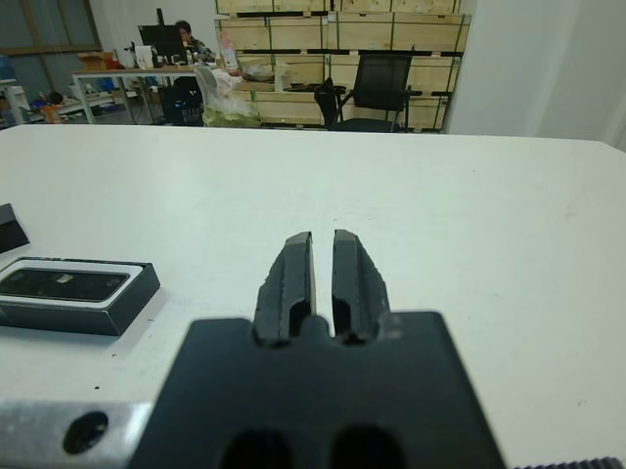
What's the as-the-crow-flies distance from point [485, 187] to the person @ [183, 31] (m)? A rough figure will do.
4.71
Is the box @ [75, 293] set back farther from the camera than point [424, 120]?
No
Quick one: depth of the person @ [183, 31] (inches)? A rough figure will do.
144
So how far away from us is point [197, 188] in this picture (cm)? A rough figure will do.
38
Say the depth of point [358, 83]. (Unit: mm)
2474
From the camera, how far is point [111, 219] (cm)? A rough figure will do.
31
